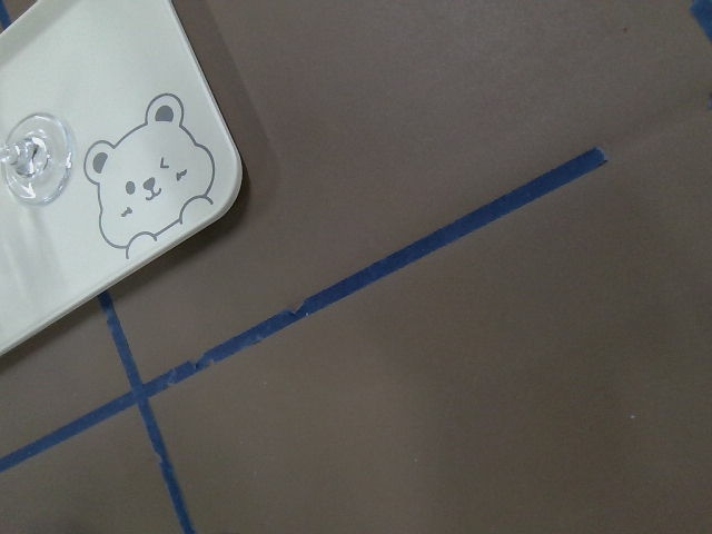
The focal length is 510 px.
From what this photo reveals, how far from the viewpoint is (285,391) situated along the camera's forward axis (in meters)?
0.318

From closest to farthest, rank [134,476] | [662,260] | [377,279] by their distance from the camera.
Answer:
1. [662,260]
2. [377,279]
3. [134,476]

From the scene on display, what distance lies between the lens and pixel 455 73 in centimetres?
29.2

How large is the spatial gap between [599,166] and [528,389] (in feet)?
0.401

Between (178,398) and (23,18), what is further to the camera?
(23,18)

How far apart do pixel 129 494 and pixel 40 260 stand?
18.4 cm

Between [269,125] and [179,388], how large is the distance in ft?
0.603

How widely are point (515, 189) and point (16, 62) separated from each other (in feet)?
1.300

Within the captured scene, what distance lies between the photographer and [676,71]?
0.838 ft

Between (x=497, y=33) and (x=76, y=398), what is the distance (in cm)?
37.1

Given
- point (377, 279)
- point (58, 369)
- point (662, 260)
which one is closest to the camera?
point (662, 260)

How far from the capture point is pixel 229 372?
1.087 feet

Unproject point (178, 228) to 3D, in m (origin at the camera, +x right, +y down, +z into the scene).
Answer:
(-0.120, -0.025, 0.346)

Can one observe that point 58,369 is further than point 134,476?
Yes

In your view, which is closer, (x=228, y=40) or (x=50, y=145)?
(x=228, y=40)

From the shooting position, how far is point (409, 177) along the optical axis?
11.73 inches

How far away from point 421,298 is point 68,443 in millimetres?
281

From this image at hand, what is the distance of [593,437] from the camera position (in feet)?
0.856

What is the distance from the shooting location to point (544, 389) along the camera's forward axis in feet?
0.884

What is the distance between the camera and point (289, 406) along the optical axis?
1.038 feet

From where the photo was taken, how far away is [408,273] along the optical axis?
0.970ft

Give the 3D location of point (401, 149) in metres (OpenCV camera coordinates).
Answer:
(0.025, -0.068, 0.300)

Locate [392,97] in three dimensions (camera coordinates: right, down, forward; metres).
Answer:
(0.020, -0.099, 0.304)
